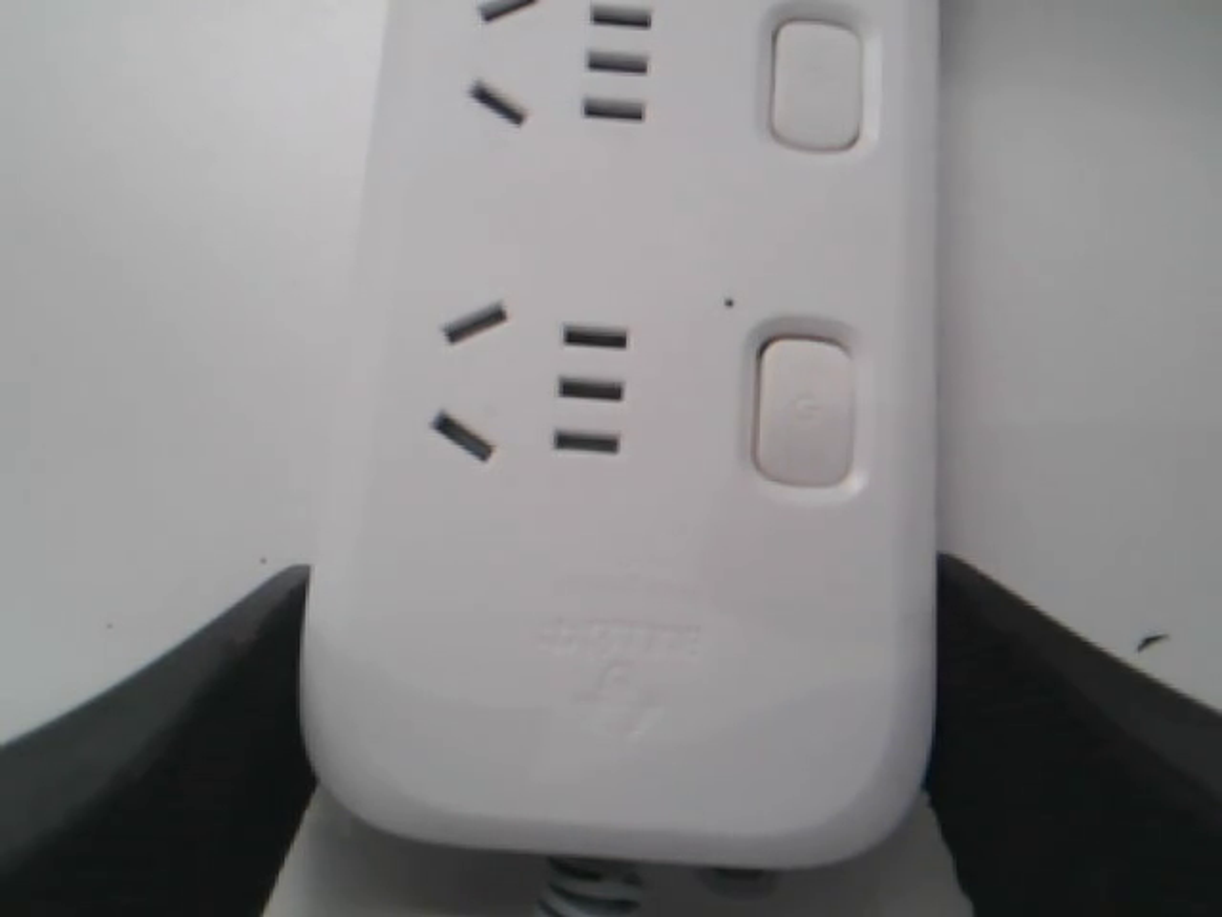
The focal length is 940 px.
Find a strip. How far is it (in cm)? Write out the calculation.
Location: (631, 575)
Edges: (370, 431), (934, 435)
Size in the image = √((934 − 370)² + (435 − 431)²) = 564 px
True size ≈ 6.6 cm
Distance from the camera = focal length × true size ÷ size in the image = 940 × 6.6 ÷ 564 = 11.0 cm
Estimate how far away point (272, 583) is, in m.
0.111
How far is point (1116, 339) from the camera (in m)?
0.146
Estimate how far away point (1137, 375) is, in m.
0.145
